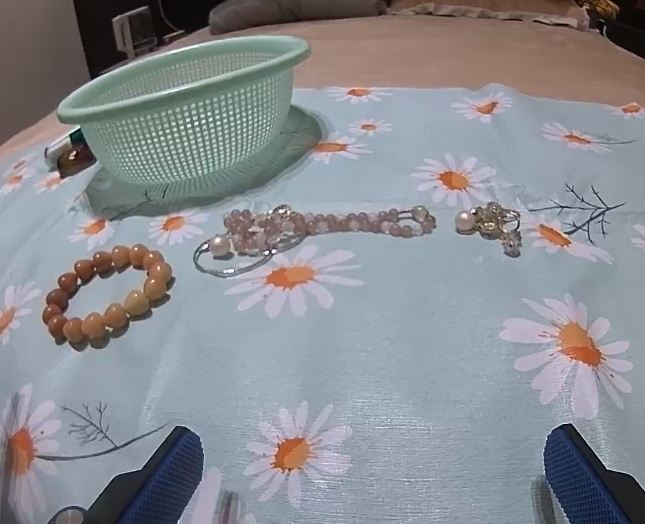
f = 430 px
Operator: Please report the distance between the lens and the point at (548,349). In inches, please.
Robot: About 5.6 in
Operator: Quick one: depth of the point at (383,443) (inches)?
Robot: About 5.0 in
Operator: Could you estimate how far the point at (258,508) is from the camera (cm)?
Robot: About 11.8 cm
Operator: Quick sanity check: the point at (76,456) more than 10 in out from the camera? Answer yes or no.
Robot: No
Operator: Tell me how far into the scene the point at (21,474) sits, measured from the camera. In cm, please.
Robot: About 13.3 cm
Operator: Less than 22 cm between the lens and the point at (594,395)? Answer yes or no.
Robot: Yes
